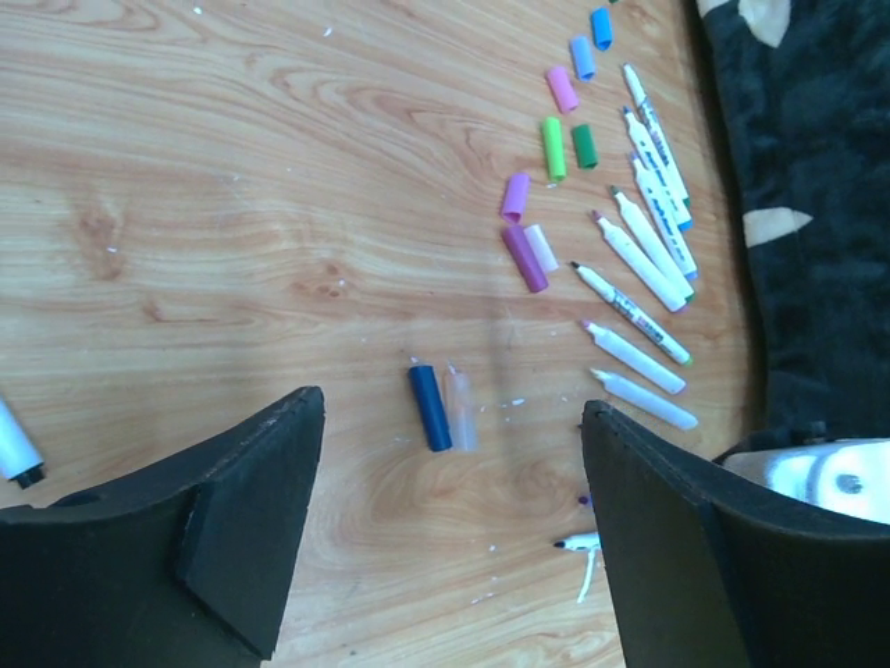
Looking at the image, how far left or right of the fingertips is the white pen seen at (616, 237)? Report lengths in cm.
The side offset from the fingertips to the white pen seen at (616, 237) works out to 11 cm to the right.
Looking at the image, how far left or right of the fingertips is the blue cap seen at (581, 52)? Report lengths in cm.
The side offset from the fingertips to the blue cap seen at (581, 52) works out to 9 cm to the right.
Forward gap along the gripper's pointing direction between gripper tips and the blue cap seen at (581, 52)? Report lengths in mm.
Depth-wise, along the approach, the blue cap seen at (581, 52) lies in front of the fingers by 347 mm.
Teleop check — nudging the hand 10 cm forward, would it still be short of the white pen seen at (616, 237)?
yep
